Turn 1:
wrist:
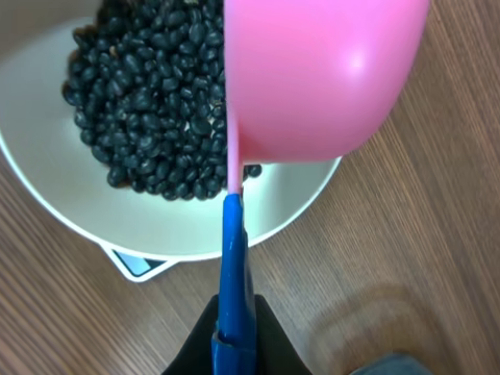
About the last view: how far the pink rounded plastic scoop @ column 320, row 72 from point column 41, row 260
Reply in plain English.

Around 0.281 m, point to point.

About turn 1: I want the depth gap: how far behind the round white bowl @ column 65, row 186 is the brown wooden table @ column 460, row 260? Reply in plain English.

About 0.138 m further away.

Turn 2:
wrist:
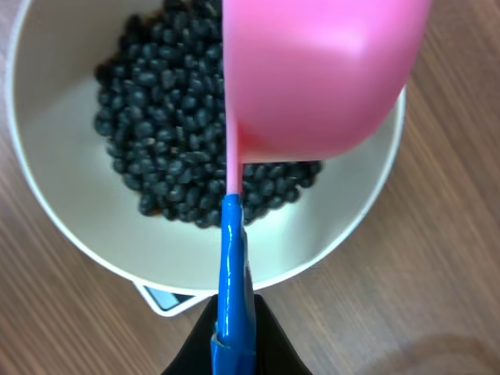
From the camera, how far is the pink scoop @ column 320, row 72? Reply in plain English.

Somewhere near 0.078 m.

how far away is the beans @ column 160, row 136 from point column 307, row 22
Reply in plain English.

approx 0.123 m

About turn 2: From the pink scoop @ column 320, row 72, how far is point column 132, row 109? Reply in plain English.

It comes to 0.130 m.

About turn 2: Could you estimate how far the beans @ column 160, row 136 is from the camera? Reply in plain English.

The beans @ column 160, row 136 sits about 0.180 m away.

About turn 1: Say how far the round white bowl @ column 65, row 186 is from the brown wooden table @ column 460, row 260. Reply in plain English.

Somewhere around 0.320 m.

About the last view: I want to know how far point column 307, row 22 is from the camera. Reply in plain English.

0.074 m or so.

